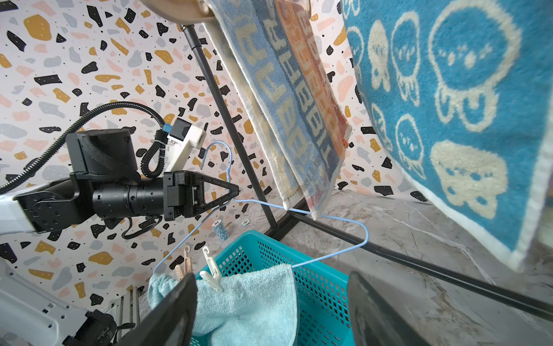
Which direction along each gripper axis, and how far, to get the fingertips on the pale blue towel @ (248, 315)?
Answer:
4.2 cm left, 26.4 cm down, 13.1 cm forward
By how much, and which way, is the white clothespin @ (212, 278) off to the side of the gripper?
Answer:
10.2 cm left
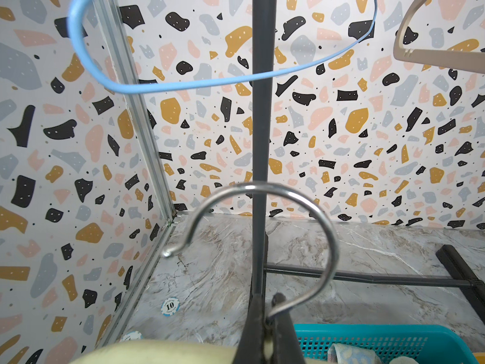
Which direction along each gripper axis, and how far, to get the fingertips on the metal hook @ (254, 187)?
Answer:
0.4 cm left, 6.2 cm up, 0.9 cm back
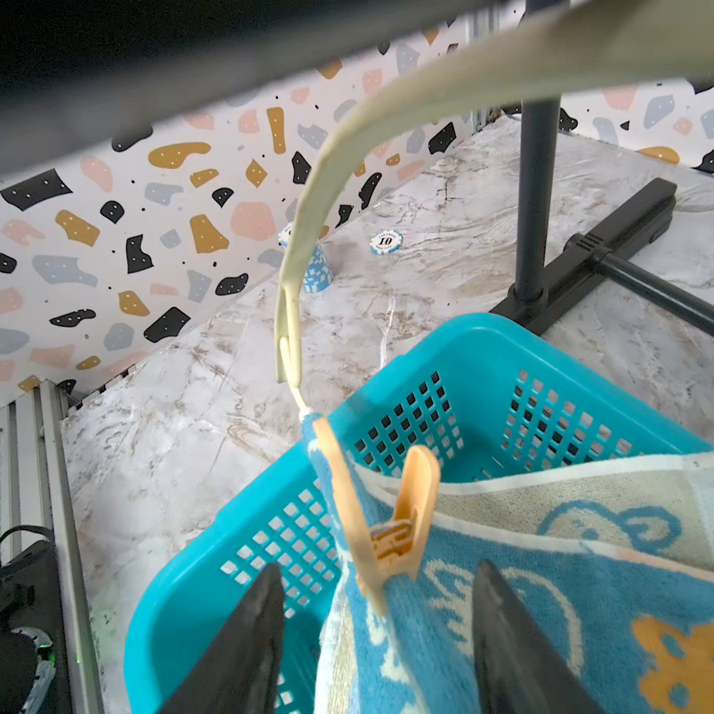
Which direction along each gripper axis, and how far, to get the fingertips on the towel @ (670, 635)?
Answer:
11.3 cm right, 7.3 cm down, 3.2 cm forward
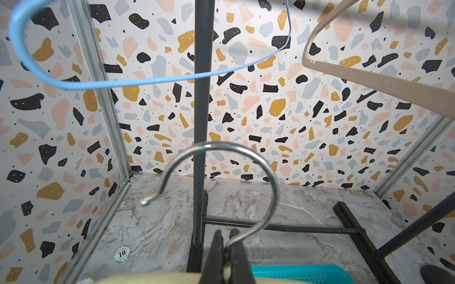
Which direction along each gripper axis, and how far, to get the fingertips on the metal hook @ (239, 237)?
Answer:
0.7 cm right, 1.1 cm up, 0.8 cm back
